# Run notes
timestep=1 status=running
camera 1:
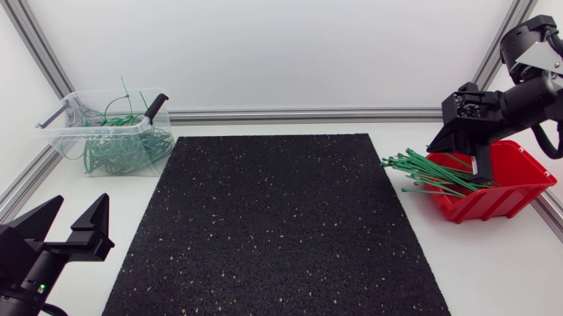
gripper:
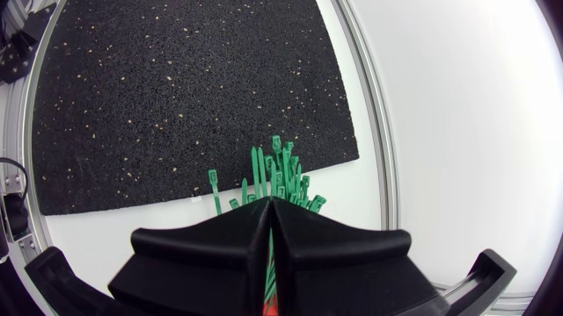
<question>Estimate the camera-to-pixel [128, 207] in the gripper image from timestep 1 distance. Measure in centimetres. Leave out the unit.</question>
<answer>20.1</answer>
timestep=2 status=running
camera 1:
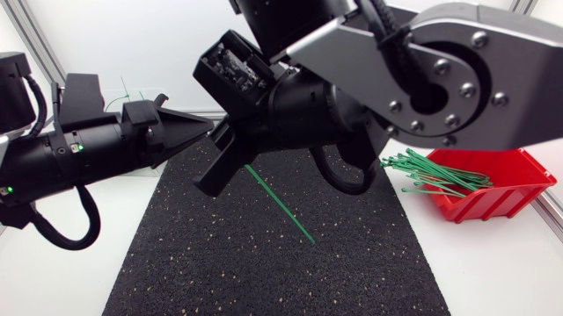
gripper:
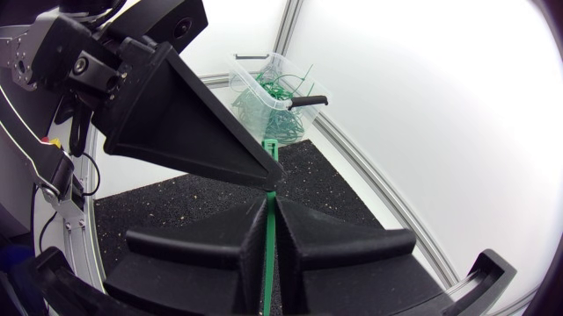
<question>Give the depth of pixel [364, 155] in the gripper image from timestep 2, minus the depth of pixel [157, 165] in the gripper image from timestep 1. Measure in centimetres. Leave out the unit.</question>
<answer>34.5</answer>
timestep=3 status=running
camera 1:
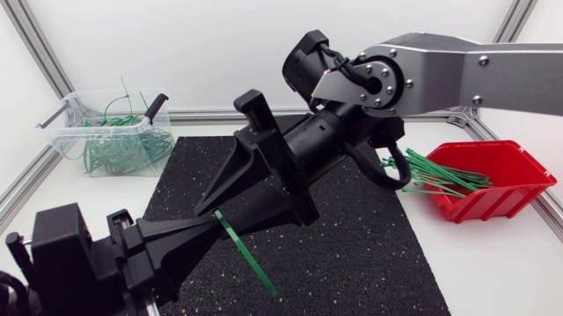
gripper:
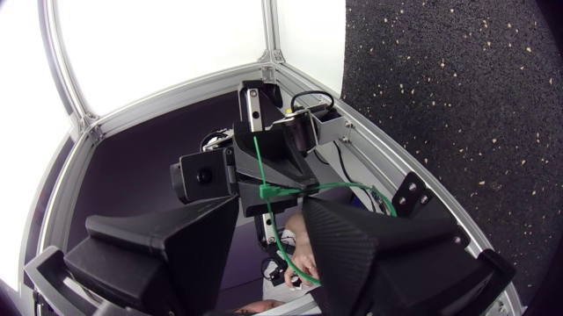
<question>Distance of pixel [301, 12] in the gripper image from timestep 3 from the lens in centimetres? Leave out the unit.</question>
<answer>43.2</answer>
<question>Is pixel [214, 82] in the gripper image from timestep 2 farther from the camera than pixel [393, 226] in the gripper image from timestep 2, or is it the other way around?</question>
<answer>pixel [214, 82] in the gripper image from timestep 2</answer>
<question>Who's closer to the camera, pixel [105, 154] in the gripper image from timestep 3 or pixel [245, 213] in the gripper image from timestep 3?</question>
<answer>pixel [245, 213] in the gripper image from timestep 3</answer>
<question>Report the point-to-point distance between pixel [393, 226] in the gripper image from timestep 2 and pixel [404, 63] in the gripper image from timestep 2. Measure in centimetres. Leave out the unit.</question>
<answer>43.4</answer>
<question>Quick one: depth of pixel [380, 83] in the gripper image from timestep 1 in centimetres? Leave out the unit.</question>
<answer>41.5</answer>
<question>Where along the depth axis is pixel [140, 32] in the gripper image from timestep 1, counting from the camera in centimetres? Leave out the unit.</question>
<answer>22.1</answer>
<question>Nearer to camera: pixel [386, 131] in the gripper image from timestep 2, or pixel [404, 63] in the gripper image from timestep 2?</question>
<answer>pixel [404, 63] in the gripper image from timestep 2</answer>
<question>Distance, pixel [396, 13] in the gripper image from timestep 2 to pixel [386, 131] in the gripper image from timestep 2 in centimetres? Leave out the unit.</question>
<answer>33.5</answer>
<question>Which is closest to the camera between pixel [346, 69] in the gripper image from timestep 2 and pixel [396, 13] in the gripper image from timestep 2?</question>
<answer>pixel [396, 13] in the gripper image from timestep 2</answer>
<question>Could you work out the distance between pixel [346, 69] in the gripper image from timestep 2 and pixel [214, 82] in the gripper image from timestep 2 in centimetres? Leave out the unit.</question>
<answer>45.7</answer>
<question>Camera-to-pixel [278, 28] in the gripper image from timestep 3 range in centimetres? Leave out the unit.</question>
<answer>59.2</answer>
